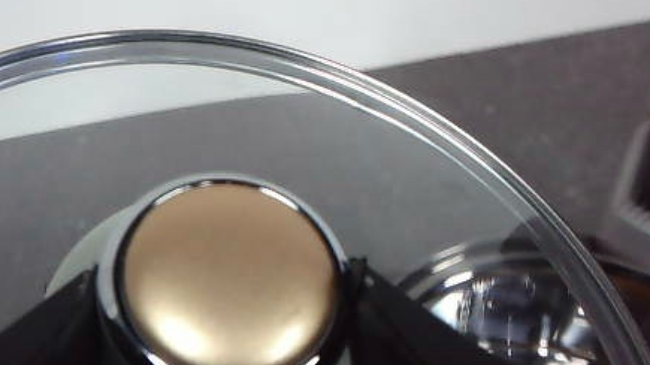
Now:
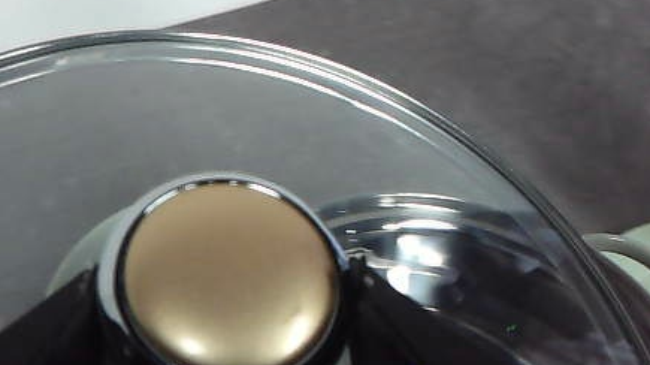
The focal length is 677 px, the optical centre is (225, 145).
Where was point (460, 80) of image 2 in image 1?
[632, 148]
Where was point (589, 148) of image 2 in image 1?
out of view
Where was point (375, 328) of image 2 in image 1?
on the gripper
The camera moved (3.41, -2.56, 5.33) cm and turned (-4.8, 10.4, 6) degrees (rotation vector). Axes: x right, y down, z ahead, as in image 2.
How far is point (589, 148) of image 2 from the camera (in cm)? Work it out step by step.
In image 1: out of view, so can't triangulate
Estimated depth: about 58.5 cm
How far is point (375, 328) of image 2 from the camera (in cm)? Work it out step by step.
In image 1: it moves with the camera, so can't triangulate
Estimated depth: about 10.4 cm
